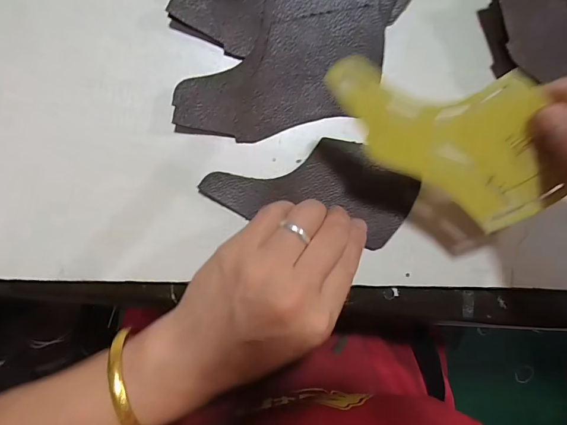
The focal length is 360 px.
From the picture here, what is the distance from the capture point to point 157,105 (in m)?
0.26

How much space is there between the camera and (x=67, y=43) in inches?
9.97

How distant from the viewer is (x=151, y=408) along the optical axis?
197 millimetres

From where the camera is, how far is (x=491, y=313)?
268 millimetres

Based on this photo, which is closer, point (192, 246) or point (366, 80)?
point (366, 80)

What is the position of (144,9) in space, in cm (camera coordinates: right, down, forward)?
(-9.5, -14.0, 25.6)

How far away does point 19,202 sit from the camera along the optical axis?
25.4cm

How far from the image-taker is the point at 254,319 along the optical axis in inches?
7.43

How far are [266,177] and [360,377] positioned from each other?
0.637 feet

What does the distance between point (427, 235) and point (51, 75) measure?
0.28 metres

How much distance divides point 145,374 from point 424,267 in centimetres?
19.3

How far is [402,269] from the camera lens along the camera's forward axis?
26.0 cm

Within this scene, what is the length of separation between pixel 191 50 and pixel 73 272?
17.3cm

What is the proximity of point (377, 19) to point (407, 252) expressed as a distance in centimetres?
16.4

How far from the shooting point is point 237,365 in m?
0.20

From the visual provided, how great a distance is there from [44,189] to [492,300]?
1.090 feet

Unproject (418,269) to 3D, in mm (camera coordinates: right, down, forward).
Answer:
(99, 41, 259)

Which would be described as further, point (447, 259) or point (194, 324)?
point (447, 259)

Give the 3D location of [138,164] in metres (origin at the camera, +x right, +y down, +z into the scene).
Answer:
(-0.101, -0.033, 0.259)

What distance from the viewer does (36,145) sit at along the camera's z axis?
254 mm
